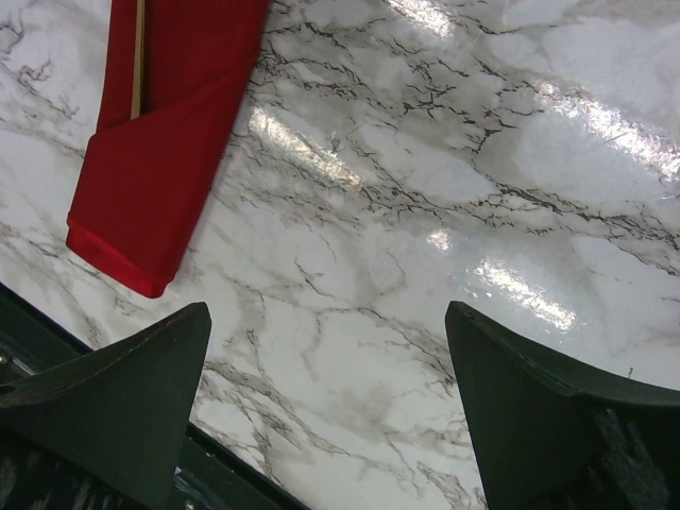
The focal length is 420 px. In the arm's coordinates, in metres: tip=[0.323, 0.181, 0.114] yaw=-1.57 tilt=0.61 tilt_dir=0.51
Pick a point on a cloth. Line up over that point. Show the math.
Cloth: pixel (150, 165)
Going straight down, the gripper lands at: (387, 234)
Gap right in the image ≈ -0.139 m
Gap up in the image ≈ 0.038 m
Image right, in the arm's axes = (cos(yaw), sin(yaw)) = (cos(-1.57), sin(-1.57)) = (0.001, -1.000)
Image up, in the arm's axes = (-sin(yaw), cos(yaw)) = (1.000, 0.001)
Move = gap right × image right + gap up × image up = -0.139 × (0.001, -1.000) + 0.038 × (1.000, 0.001) = (0.038, 0.139) m
Target = tip + move = (0.323, 0.181) + (0.038, 0.139) = (0.361, 0.320) m
Distance to move = √(0.038² + 0.139²) = 0.144 m
Lined up before the move (within 0.02 m)? 0.144 ≥ 0.02, so no
